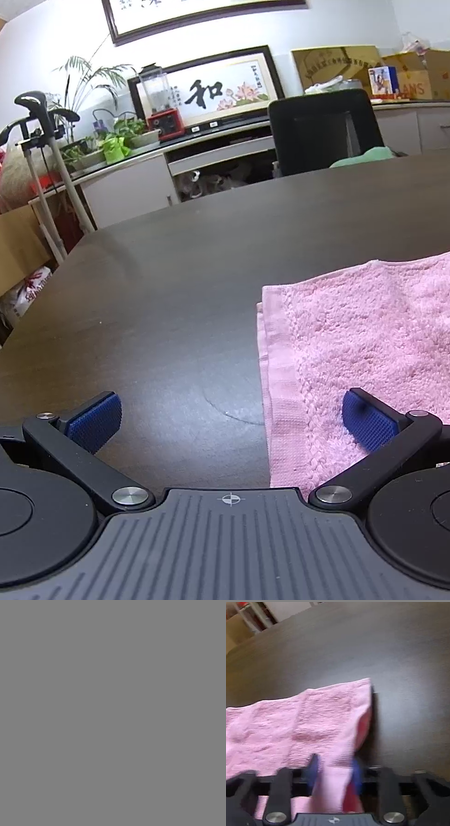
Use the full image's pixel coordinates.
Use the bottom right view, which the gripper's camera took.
Now find how far pixel 428,755 is from pixel 396,730. Give it in millimeters. Format: JSON
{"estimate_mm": 38}
Now find how far pixel 401,605 is from pixel 381,619. Give it in millimeters. Format: JSON
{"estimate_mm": 58}
Now find how far pixel 303,617 is from pixel 316,727. Give it in millimeters. Format: JSON
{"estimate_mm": 431}
Estimate the camera's range to pixel 381,619. Give it in millimeters. Format: JSON
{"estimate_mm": 307}
Can you tell if pixel 303,617 is closer to the camera than pixel 337,730? Format: JSON
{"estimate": false}
